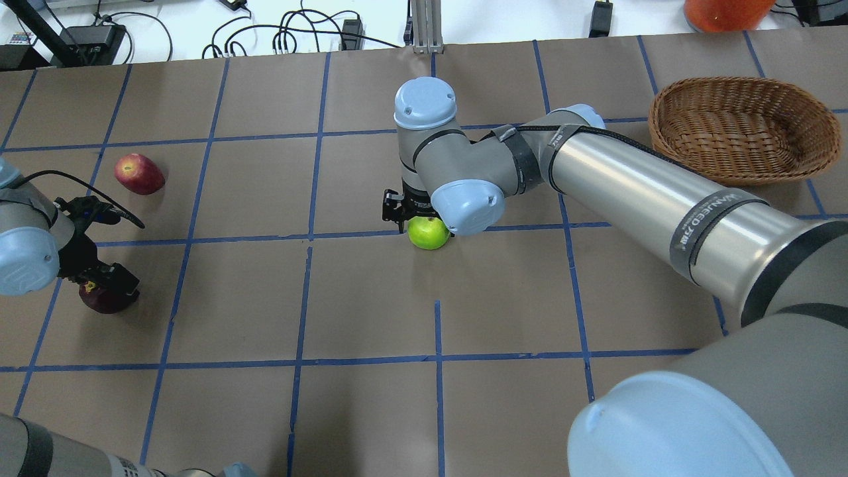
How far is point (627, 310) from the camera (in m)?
0.80
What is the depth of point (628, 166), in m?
0.42
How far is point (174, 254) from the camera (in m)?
0.90
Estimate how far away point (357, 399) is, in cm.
76.7
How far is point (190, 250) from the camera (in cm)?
89.9
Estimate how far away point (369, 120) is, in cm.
99.7
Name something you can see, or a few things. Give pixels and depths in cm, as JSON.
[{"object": "aluminium frame post", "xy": [426, 14], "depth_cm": 97.4}, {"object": "black power adapter", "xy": [349, 42], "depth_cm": 116.7}, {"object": "orange plastic bucket", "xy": [704, 16], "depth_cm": 111.8}]
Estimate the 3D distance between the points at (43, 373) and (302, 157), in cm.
60.0
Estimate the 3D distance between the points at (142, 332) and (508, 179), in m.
0.72
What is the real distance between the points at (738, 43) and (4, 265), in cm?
136.7
